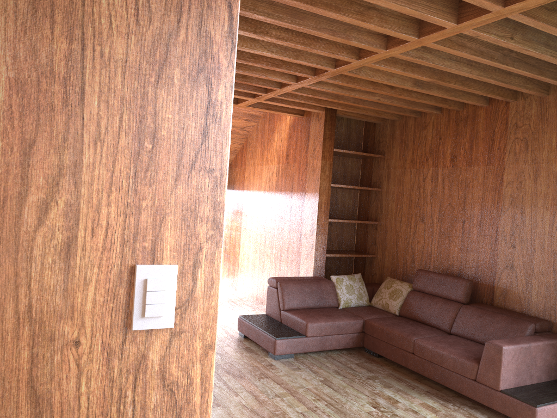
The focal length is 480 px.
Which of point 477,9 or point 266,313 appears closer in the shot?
point 477,9

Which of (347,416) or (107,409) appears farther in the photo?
(347,416)

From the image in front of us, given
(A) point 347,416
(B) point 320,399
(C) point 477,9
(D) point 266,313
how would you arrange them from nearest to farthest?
1. (C) point 477,9
2. (A) point 347,416
3. (B) point 320,399
4. (D) point 266,313

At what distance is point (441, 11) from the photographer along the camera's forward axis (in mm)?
2456

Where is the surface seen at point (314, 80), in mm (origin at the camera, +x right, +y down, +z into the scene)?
(221, -1046, 3854)

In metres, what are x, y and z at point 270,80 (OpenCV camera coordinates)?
(-0.14, -1.14, 4.17)

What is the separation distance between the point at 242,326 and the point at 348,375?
3.95ft

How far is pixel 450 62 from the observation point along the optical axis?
129 inches

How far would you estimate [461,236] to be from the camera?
448 centimetres

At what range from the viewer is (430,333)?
157 inches

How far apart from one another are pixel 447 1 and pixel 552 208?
2.05 metres

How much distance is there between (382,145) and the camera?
18.1 ft

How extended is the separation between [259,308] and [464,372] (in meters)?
2.93

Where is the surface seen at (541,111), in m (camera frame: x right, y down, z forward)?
(2.04, -0.80, 3.85)

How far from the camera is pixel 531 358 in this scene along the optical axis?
3.29m

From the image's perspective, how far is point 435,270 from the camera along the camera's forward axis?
473 cm

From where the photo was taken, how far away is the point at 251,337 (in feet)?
14.4

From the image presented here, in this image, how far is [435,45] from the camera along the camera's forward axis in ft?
9.34

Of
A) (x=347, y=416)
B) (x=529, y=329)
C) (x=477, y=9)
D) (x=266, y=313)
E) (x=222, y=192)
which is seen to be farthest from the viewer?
(x=266, y=313)

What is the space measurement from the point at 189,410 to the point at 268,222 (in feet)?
16.7

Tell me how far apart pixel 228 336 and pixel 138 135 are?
12.9ft

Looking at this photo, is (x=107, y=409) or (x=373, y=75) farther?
(x=373, y=75)

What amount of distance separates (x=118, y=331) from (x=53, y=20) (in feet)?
1.87
